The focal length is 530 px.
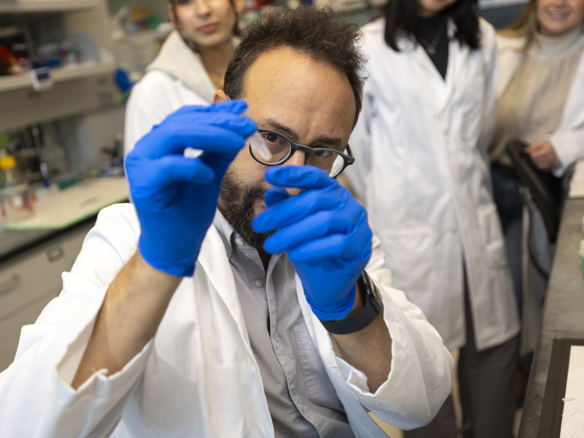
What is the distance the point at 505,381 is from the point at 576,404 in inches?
51.8

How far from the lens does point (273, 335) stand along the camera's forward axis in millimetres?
1049

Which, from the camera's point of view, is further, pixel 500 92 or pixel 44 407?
pixel 500 92

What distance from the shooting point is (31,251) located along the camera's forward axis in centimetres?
212

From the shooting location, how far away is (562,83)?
95.4 inches

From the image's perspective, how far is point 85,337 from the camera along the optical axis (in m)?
0.71

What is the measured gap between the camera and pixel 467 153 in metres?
2.01

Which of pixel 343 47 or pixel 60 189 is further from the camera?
pixel 60 189

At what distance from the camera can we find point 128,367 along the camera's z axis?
722 mm

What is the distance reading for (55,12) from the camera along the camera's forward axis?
118 inches

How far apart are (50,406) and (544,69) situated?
2.46m

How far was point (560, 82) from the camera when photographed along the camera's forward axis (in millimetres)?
2429

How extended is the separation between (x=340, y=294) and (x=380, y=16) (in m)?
1.60

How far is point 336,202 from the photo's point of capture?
778 mm

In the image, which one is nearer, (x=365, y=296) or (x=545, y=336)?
(x=365, y=296)

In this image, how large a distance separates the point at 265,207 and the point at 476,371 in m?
1.49

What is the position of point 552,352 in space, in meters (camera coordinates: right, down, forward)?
(0.50, 0.25, 1.02)

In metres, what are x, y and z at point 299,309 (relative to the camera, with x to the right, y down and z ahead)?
(0.02, 0.19, 1.12)

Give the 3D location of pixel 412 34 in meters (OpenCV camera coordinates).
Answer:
(0.45, -0.69, 2.01)

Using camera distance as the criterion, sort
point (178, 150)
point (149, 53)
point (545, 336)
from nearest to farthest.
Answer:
1. point (178, 150)
2. point (545, 336)
3. point (149, 53)

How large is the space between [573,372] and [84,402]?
0.81 m

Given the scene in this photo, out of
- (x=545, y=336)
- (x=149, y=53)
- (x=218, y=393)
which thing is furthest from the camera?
(x=149, y=53)

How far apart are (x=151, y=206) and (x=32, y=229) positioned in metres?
1.84
